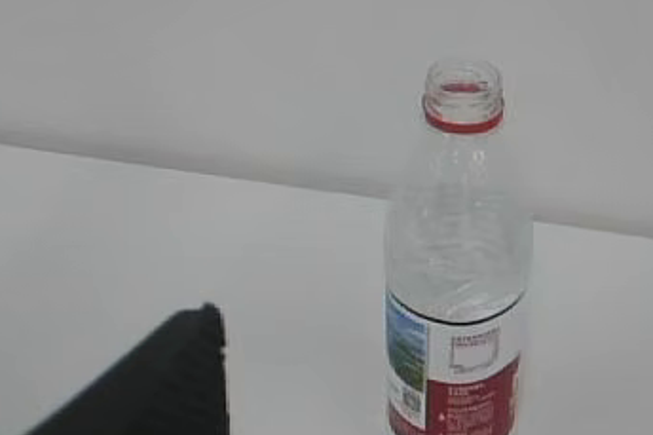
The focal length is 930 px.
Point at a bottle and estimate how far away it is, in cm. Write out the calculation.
Location: (458, 285)
Endpoints: (386, 263), (530, 263)
Size in pixels = 530 − 386 = 144 px
True size ≈ 6.1 cm
Depth = focal length × true size / size in pixels = 930 × 6.1 / 144 = 39.4 cm
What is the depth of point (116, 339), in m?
0.540
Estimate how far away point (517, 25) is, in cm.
56.9
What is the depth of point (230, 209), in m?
0.638
